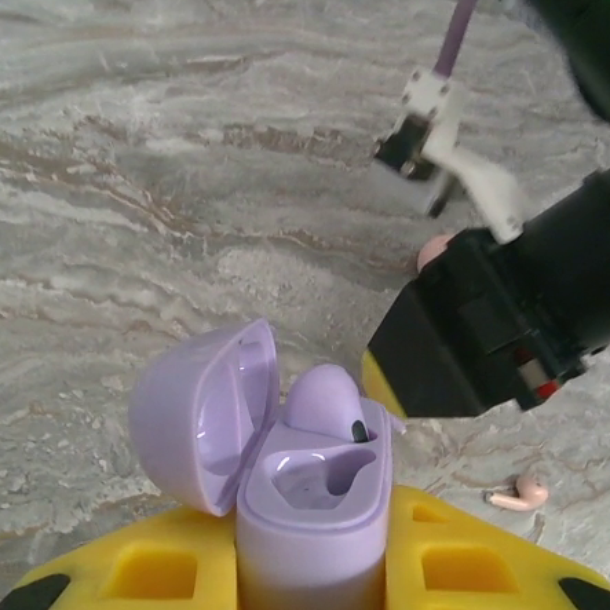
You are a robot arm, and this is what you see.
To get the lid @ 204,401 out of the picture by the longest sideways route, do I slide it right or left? right
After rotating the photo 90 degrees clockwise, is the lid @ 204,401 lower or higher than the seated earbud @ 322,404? higher
